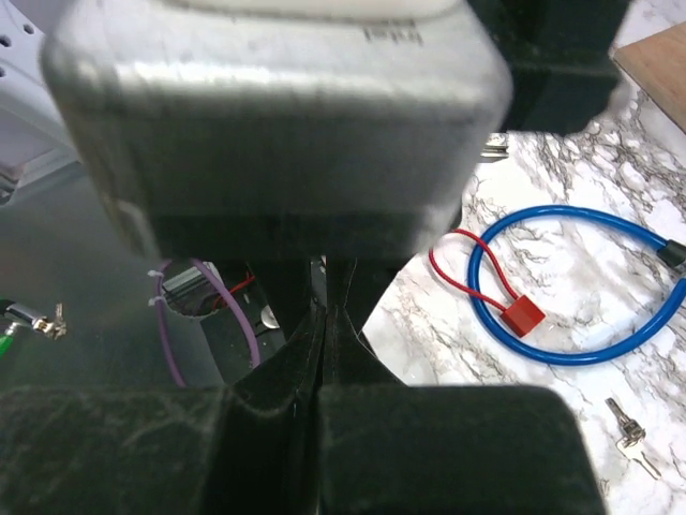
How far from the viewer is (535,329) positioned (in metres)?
0.436

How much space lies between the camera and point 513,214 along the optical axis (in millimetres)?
477

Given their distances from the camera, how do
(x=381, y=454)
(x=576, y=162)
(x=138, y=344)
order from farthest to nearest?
1. (x=576, y=162)
2. (x=138, y=344)
3. (x=381, y=454)

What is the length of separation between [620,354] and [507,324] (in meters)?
0.107

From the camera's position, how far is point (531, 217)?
1.566ft

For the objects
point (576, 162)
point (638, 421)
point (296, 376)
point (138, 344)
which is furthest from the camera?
point (576, 162)

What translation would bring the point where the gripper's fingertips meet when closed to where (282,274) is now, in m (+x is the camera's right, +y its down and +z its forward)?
(-0.013, -0.015, -0.023)

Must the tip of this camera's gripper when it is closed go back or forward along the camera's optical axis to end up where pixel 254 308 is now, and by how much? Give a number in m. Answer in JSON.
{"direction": "forward", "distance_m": 0.318}

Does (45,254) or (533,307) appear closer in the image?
(533,307)

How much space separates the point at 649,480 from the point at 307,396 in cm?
44.9

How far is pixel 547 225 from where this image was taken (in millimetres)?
478

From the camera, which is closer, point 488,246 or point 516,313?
point 516,313

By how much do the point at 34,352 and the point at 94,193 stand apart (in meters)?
0.209

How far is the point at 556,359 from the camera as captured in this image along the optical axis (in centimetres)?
41.2

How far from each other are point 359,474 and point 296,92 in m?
0.032

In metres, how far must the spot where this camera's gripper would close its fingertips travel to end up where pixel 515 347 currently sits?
0.333

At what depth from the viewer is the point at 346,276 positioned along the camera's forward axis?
0.450 ft

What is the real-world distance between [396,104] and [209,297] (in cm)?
47.3

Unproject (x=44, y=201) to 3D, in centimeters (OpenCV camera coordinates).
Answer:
(-40.0, -7.8, 55.3)

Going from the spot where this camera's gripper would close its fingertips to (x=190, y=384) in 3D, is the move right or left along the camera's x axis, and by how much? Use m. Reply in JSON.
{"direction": "left", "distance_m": 0.159}

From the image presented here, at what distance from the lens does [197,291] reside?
0.484 metres

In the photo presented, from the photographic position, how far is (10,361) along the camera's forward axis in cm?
47.2

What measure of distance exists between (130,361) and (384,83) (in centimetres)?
50.3

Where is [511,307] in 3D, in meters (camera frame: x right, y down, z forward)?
(0.169, 0.048, 0.428)

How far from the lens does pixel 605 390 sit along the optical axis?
16.07 inches

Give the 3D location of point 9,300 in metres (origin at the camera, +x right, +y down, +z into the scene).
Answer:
(-0.394, 0.048, 0.487)
